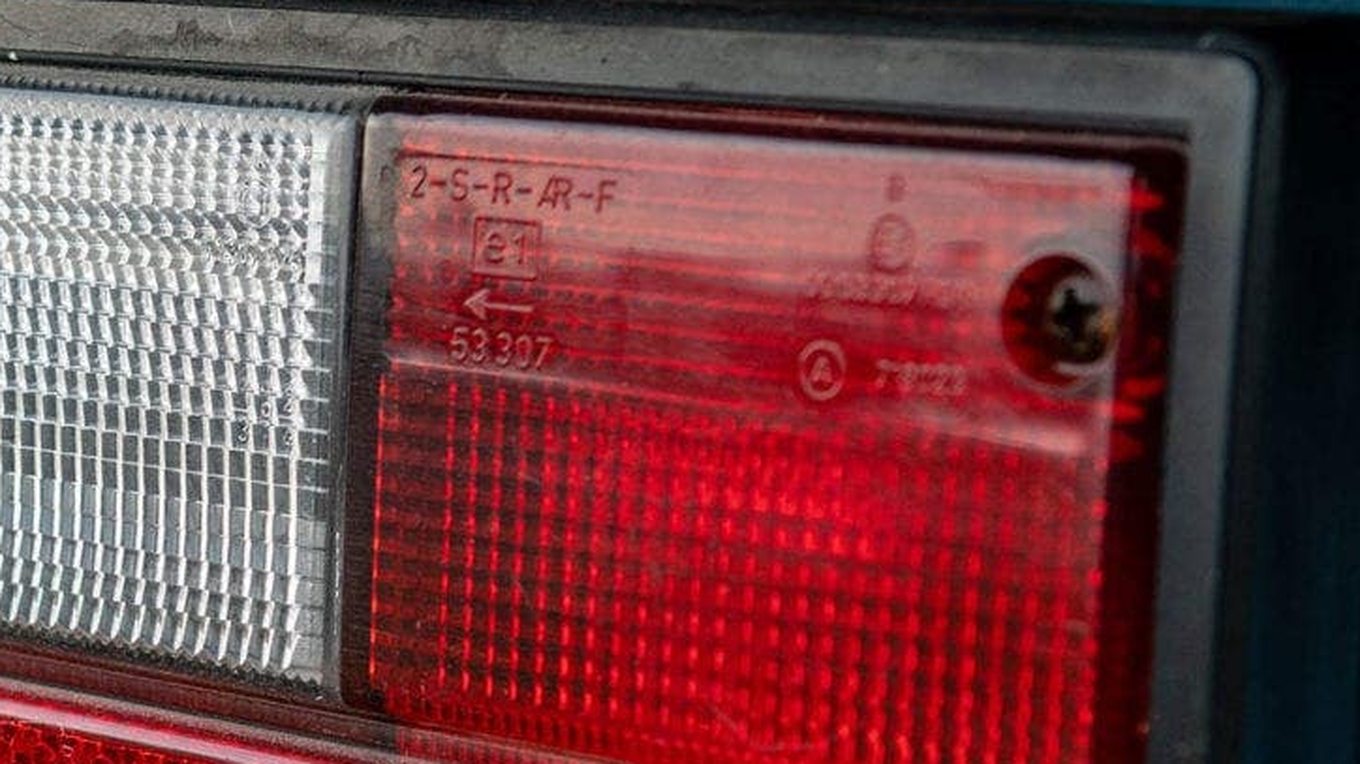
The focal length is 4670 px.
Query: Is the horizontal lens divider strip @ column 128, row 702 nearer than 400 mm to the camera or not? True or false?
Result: false
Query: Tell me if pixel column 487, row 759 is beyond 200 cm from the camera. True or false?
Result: false
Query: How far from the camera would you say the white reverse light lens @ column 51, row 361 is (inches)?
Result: 30.7 in
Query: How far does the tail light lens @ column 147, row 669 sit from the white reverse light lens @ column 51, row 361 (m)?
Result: 0.054 m
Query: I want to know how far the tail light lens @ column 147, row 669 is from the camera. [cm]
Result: 77.2 cm
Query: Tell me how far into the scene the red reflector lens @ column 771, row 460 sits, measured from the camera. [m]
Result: 0.701 m
